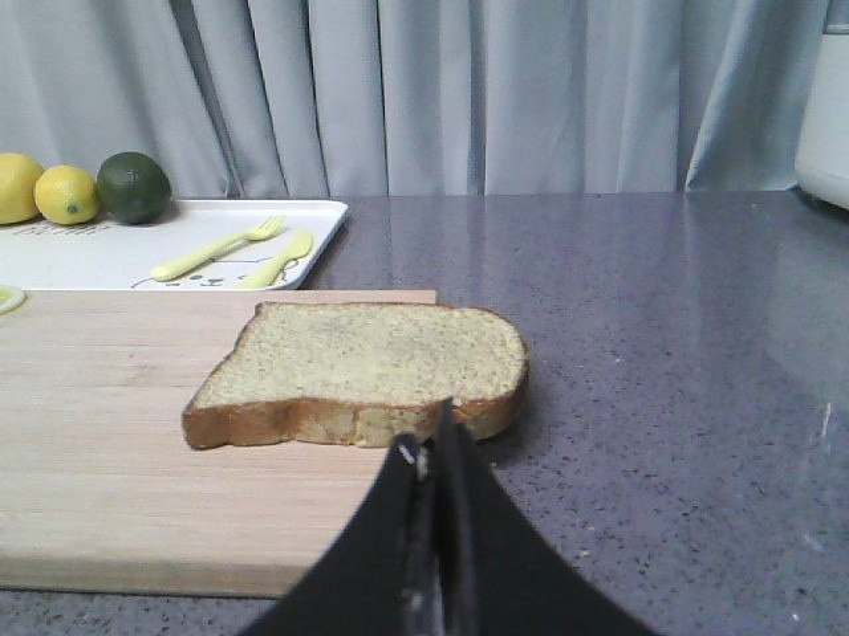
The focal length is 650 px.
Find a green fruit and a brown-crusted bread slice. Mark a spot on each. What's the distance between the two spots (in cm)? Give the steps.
Green fruit: pixel (134, 188), depth ≈ 62.6 cm
Brown-crusted bread slice: pixel (358, 374), depth ≈ 28.7 cm
Difference in the image plane ≈ 28.2 cm
Depth difference = 62.6 - 28.7 = 33.9 cm
Distance = √(difference in the image plane² + depth difference²) = √(28.2² + 33.9²) = 44.1 cm
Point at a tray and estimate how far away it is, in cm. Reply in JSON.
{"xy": [104, 255], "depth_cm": 56.4}
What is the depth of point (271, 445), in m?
0.269
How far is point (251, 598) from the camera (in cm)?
21.5
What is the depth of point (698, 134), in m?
0.715
